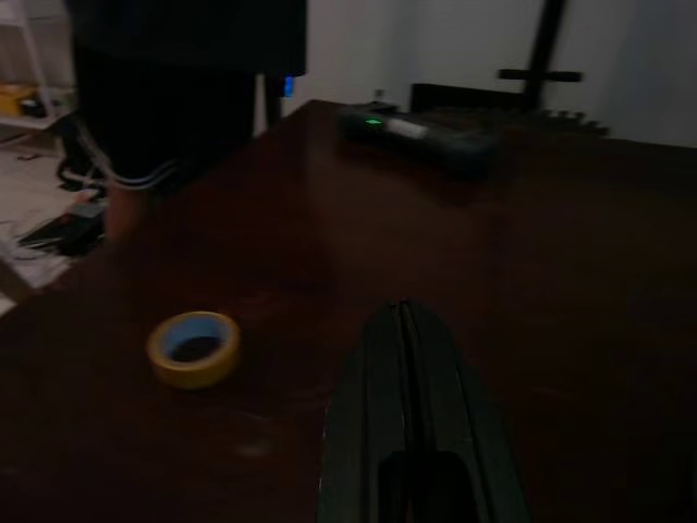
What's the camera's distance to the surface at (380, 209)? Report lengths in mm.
402 mm.

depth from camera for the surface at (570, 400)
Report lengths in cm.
23.3 cm.

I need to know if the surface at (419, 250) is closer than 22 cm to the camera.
No.

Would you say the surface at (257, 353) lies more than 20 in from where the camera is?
No.

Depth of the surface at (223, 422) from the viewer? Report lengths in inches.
8.4 in.

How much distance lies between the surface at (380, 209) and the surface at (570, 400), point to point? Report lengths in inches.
8.8 in.

